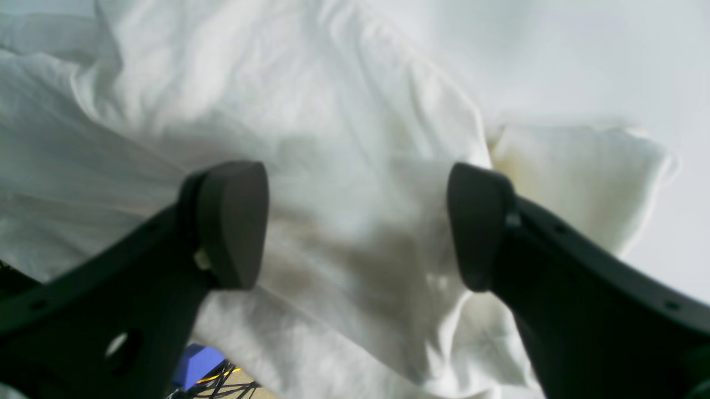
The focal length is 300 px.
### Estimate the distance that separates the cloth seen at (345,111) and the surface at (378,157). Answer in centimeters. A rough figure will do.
3 cm.

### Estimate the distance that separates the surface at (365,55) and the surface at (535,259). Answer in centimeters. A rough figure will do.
14 cm.

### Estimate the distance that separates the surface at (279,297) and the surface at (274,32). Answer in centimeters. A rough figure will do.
13 cm.

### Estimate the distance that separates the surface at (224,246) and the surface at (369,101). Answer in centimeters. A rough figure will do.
12 cm.

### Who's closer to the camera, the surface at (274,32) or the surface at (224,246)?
The surface at (224,246).

